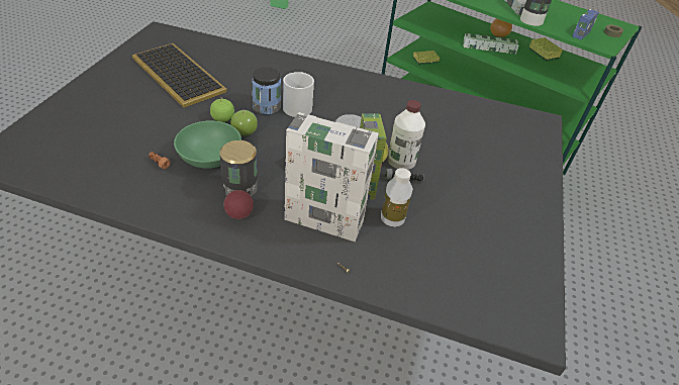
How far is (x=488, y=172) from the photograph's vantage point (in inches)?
47.92

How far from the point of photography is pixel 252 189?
107.1cm

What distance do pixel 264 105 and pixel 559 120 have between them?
0.791 meters

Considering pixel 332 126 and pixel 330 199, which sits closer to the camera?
pixel 332 126

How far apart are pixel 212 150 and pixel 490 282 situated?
670 mm

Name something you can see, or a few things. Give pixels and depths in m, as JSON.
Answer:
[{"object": "bottle", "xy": [397, 198], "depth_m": 1.009}, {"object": "bowl", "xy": [204, 142], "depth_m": 1.192}, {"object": "box", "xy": [327, 175], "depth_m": 0.929}, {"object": "mug", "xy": [297, 96], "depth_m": 1.265}]

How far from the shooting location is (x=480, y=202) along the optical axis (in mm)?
1140

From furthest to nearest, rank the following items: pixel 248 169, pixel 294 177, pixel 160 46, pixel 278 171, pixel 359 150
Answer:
pixel 160 46 > pixel 278 171 > pixel 248 169 > pixel 294 177 > pixel 359 150

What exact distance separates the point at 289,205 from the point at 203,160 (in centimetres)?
27.0

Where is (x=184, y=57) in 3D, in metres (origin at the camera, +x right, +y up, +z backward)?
(-0.447, 0.390, -1.443)

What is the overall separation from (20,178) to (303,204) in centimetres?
61.9

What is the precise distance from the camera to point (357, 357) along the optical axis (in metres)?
1.552

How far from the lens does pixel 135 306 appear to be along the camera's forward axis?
1.599 m

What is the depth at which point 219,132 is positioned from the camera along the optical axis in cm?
119.7

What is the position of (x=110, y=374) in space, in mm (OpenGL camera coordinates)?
(-649, -515, -1439)

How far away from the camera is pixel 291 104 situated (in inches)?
50.60

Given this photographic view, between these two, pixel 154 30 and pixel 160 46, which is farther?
pixel 154 30

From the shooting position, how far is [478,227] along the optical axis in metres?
1.085
